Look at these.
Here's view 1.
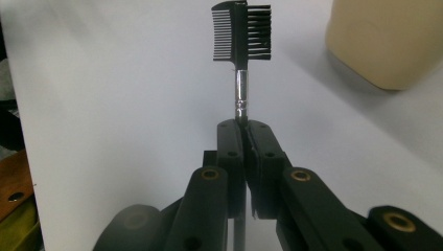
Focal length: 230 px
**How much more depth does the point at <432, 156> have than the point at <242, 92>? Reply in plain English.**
Estimated 7.2 cm.

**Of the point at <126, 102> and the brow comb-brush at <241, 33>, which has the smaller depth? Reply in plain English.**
The brow comb-brush at <241, 33>, I think.

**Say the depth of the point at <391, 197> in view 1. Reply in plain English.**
Approximately 15.4 cm.

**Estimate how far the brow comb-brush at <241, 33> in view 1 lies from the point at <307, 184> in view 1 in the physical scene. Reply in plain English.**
Just about 5.8 cm.

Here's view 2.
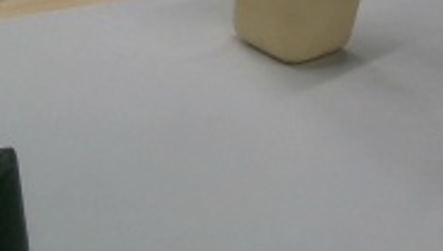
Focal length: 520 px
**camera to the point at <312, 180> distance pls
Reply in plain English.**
The depth is 29.4 cm.

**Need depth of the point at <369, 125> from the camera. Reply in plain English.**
That's 35.0 cm.

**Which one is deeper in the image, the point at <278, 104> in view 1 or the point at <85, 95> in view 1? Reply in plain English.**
The point at <85, 95> in view 1 is deeper.

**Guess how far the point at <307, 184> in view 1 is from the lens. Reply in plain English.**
Its depth is about 6.2 cm.

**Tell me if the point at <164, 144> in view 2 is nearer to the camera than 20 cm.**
No

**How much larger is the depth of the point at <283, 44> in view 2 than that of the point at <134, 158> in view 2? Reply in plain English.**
Looks like 10.9 cm.

